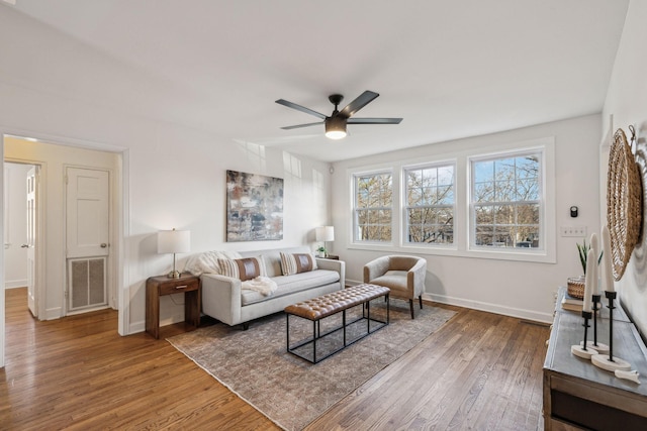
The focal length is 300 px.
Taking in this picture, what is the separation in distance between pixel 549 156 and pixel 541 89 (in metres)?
1.29

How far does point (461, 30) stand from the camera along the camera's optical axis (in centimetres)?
196

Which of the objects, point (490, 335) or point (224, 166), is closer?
point (490, 335)

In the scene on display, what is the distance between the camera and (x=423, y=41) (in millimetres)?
2068

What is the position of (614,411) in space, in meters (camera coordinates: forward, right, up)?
(1.11, 1.08, -0.73)

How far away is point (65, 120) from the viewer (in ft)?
9.96

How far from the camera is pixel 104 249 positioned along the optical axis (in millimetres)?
4438

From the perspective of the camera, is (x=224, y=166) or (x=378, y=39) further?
(x=224, y=166)

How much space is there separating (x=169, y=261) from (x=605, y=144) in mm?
5026

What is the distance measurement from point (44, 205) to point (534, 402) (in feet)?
18.4

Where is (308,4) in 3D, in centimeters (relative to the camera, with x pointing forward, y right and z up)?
(172, -8, 121)

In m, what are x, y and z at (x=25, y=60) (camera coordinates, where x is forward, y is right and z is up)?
(2.31, -2.29, 1.20)

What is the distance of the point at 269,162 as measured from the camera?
16.4ft

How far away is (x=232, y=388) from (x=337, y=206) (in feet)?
13.8

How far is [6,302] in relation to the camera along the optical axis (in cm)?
471

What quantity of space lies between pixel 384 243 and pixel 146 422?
4.27 metres

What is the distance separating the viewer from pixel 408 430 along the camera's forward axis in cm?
187

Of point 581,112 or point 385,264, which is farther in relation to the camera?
point 385,264

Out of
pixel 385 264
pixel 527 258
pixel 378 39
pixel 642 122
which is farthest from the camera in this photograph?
pixel 385 264

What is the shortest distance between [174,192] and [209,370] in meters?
2.29

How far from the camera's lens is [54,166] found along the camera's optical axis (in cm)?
402

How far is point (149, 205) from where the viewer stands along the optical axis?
3645 millimetres

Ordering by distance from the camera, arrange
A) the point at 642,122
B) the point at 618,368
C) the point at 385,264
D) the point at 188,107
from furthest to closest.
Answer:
1. the point at 385,264
2. the point at 188,107
3. the point at 642,122
4. the point at 618,368
